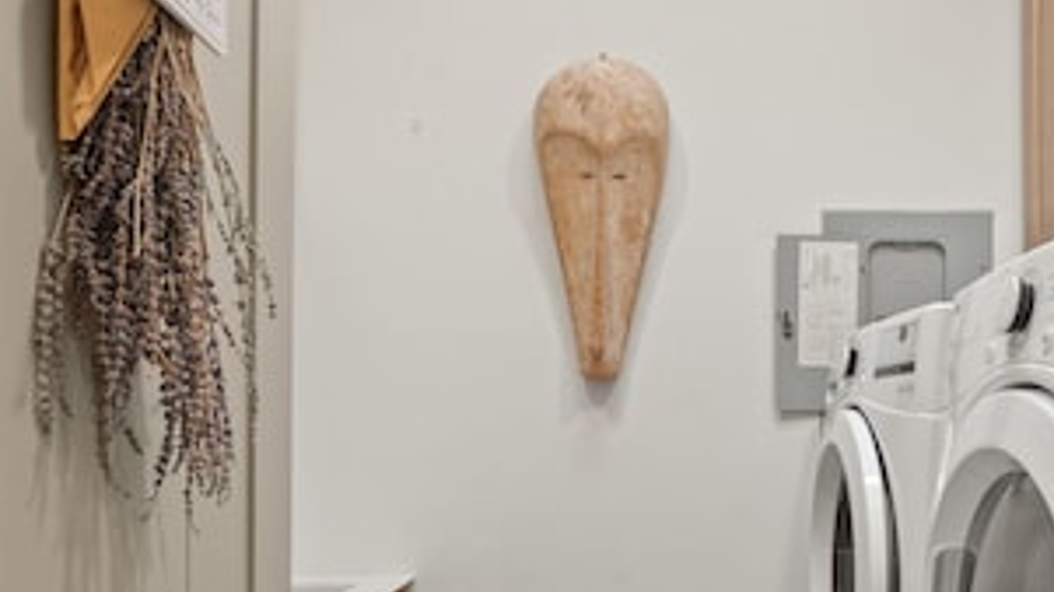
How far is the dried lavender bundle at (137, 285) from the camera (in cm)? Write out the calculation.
Edge pixels: (194, 38), (109, 485)
Actual size ~ 30.2 cm
Apparent size = sqrt((194 - 109)**2 + (485 - 38)**2) = 455 px
Focal length ~ 1190 px
Depth = focal length * actual size / apparent size = 1190 * 30.2 / 455 = 79.0 cm
